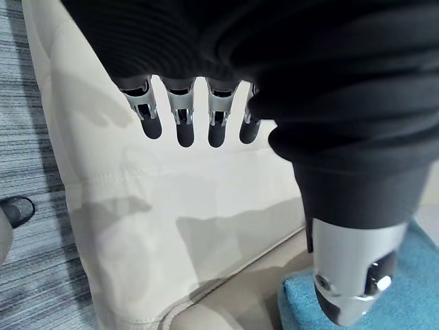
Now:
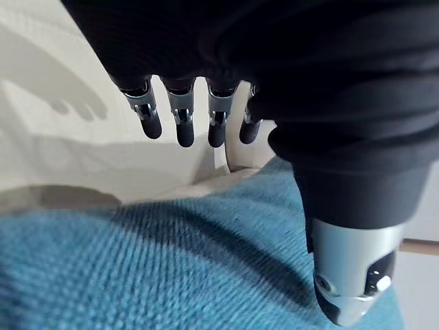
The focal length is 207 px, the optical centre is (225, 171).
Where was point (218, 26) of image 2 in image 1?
on the gripper
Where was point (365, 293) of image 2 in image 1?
on the gripper
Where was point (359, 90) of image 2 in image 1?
on the gripper
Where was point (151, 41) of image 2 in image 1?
on the gripper
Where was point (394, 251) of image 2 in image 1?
on the gripper
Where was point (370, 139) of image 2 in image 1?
on the gripper
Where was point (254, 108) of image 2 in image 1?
on the gripper
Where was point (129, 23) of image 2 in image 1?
on the gripper
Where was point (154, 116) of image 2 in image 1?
on the gripper
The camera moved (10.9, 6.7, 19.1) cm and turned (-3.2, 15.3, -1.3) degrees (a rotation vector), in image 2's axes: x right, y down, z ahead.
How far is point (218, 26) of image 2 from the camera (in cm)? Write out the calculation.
Match in image 1: it moves with the camera, so can't triangulate
Depth: about 5.8 cm
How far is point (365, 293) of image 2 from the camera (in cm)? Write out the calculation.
Match in image 1: it moves with the camera, so can't triangulate
Depth: about 8.1 cm
